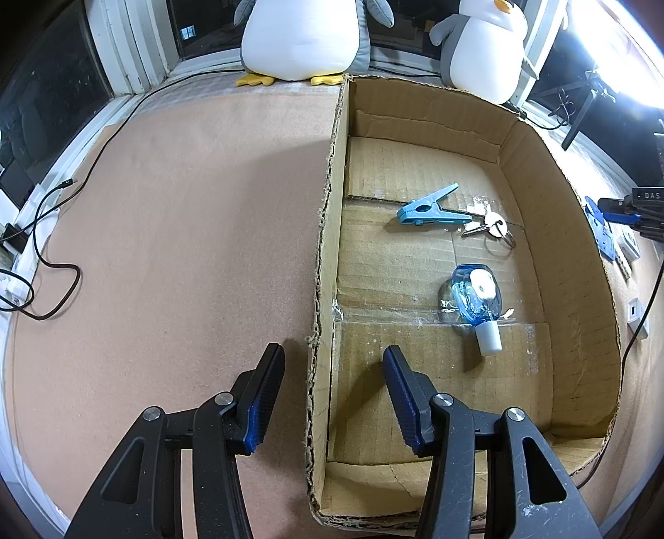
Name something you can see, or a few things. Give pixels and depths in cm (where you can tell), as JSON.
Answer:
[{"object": "small blue bottle", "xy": [474, 296], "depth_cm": 13.0}, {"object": "cardboard box", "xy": [325, 249]}, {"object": "blue peg", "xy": [428, 207], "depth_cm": 15.8}, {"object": "keys", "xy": [491, 225], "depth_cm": 16.7}]

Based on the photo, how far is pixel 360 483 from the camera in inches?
3.97

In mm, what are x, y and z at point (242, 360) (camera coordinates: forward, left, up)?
(133, 52, -44)

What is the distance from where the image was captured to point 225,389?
0.126 m

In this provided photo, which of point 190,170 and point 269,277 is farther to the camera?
point 190,170

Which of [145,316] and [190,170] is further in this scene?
[190,170]

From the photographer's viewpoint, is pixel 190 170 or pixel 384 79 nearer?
pixel 384 79

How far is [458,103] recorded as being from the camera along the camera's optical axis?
6.31 inches

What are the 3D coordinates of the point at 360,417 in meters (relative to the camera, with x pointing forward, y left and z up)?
(0.119, -0.014, -0.070)

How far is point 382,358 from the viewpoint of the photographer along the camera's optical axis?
13.1 cm

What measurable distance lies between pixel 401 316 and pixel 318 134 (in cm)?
18.1

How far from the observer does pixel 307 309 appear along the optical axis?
0.479 ft

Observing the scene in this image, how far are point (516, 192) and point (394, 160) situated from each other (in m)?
0.119

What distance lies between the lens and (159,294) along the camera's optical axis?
14.5cm

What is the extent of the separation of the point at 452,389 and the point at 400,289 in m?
0.067

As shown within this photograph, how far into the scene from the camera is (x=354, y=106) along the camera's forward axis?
18.0 cm

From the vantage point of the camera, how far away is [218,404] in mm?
74

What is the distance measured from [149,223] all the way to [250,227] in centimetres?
9.6
